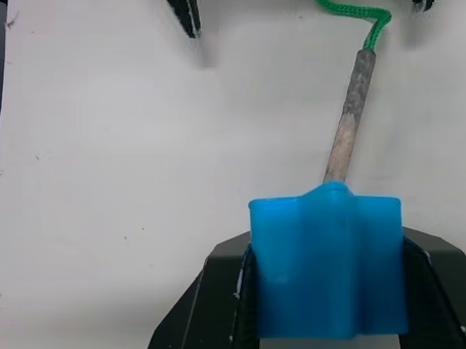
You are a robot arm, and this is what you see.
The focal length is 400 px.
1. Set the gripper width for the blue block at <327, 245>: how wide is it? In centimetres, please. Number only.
3.0
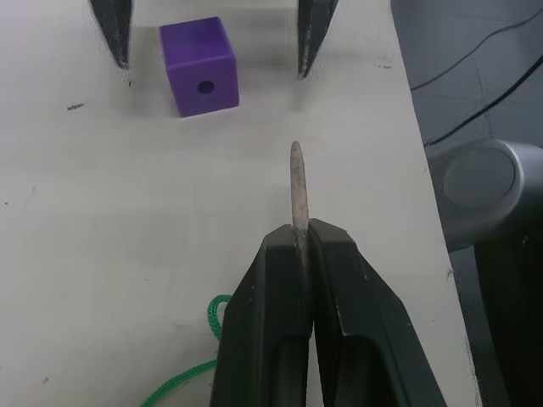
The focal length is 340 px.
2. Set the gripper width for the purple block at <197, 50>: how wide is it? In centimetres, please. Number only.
2.7
